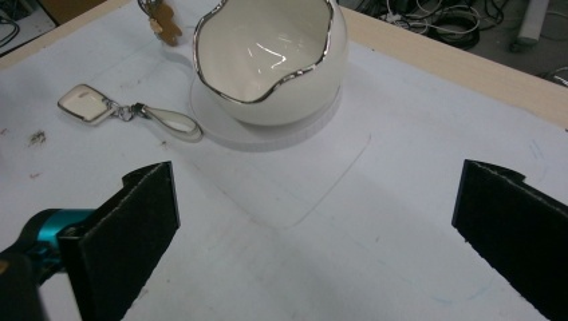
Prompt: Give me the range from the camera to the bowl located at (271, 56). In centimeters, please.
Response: Approximately 30.6 centimeters.

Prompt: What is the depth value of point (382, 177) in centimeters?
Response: Approximately 25.3 centimeters.

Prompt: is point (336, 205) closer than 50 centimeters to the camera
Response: Yes.

